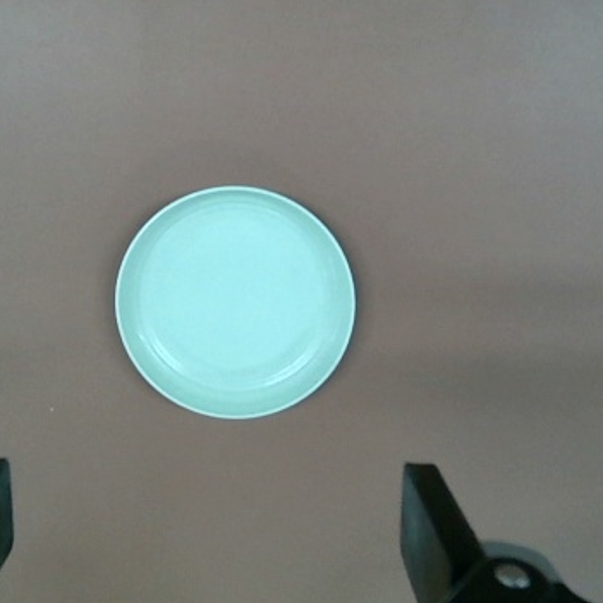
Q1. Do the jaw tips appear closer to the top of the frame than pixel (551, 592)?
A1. yes

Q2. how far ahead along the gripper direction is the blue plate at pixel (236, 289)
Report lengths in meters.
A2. 0.402 meters

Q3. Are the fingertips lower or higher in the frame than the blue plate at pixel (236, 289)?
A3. lower

